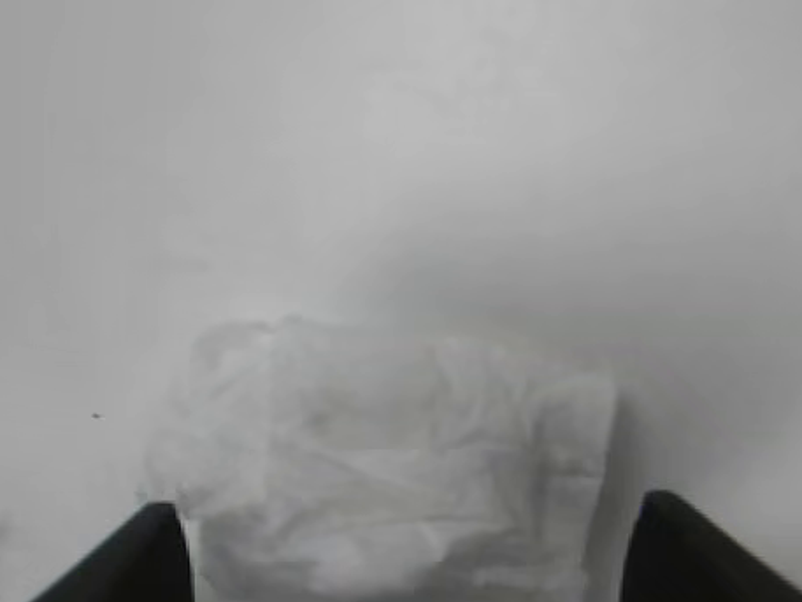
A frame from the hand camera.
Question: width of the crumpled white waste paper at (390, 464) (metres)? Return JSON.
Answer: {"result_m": 0.041}

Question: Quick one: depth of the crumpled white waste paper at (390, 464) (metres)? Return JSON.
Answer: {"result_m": 0.131}

